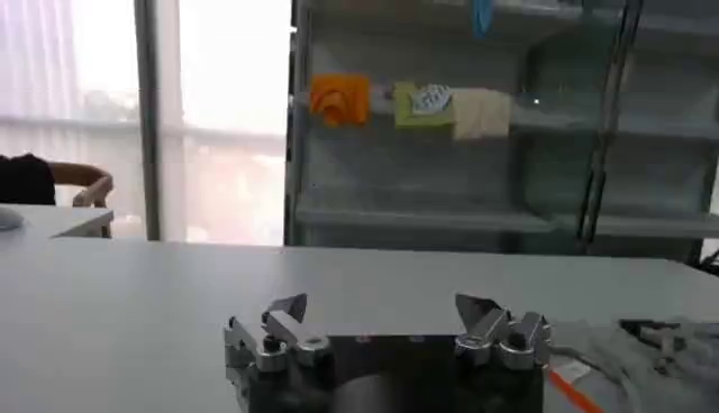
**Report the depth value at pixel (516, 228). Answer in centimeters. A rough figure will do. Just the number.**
128

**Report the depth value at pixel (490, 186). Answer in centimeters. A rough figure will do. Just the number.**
164

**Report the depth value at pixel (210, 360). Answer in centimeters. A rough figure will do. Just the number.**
34

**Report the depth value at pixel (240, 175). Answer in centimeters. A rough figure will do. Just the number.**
176

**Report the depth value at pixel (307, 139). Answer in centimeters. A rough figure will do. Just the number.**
153

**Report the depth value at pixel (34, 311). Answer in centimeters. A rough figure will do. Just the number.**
40

